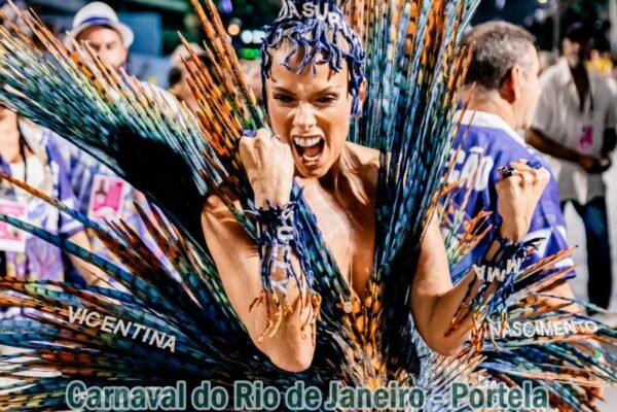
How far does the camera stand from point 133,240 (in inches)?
79.0

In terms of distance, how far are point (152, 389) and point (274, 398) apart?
8.0 inches

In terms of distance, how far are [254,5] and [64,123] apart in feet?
2.18

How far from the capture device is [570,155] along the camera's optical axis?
460 centimetres

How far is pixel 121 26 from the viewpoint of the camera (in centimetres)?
286

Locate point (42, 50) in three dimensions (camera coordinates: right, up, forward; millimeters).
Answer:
(-443, 258, 2008)

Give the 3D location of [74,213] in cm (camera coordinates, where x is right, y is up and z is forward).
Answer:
(-38, -1, 196)

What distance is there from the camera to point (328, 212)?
1.98m

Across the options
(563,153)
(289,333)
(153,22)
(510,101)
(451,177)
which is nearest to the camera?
(289,333)

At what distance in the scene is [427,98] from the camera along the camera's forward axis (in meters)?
2.00

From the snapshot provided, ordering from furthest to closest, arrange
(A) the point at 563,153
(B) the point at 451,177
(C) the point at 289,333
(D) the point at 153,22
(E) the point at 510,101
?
(A) the point at 563,153, (D) the point at 153,22, (E) the point at 510,101, (B) the point at 451,177, (C) the point at 289,333

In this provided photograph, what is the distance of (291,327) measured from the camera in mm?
1819

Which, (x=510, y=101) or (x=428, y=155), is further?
(x=510, y=101)

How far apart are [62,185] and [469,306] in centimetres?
121

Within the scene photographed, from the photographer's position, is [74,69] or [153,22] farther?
[153,22]

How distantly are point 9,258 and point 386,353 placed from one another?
3.88ft

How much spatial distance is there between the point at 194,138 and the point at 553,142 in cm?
286

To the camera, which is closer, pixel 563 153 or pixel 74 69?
pixel 74 69

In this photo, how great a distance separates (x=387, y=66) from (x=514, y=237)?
37cm

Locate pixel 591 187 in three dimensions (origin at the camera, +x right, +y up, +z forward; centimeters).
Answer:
(109, 7, 466)

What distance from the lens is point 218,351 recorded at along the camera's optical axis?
1990 millimetres

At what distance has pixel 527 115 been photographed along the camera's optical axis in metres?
2.80

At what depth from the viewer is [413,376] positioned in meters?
2.03
